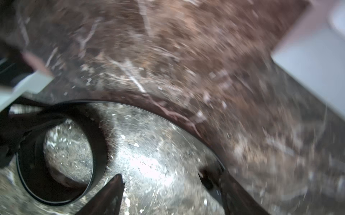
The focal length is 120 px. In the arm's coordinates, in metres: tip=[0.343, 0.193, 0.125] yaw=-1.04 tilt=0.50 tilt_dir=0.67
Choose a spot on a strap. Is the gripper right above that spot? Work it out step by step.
Strap: pixel (99, 147)
Going straight down, the gripper lands at: (176, 144)
Offset right in the image ~ -0.130 m
Offset up in the image ~ -0.007 m
Image right, in the arm's axes = (cos(yaw), sin(yaw)) = (cos(-1.04), sin(-1.04)) = (0.506, -0.862)
Image up, in the arm's axes = (-sin(yaw), cos(yaw)) = (0.862, 0.506)
Move = offset right * image right + offset up * image up = -0.130 * (0.506, -0.862) + (-0.007) * (0.862, 0.506) = (-0.072, 0.109) m
Goal = tip + move = (0.343, 0.193) + (-0.072, 0.109) = (0.271, 0.302) m
Distance to move = sqrt((-0.072)**2 + 0.109**2) = 0.131 m
Lined up (within 0.02 m)? 0.131 >= 0.02, so no
